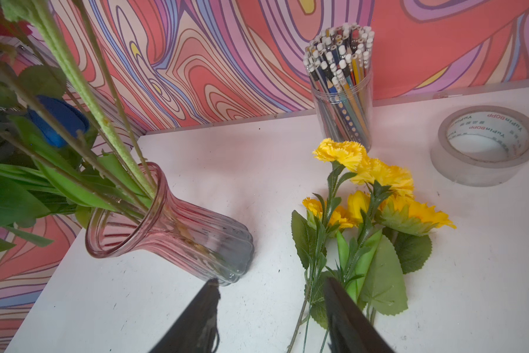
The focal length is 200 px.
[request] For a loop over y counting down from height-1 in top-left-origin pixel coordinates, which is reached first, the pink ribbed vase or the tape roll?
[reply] The pink ribbed vase.
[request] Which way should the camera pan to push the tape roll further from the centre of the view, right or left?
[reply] Left.
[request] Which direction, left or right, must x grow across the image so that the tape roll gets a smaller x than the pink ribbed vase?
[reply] Left.
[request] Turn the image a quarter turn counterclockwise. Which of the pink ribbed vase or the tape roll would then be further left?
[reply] The tape roll.
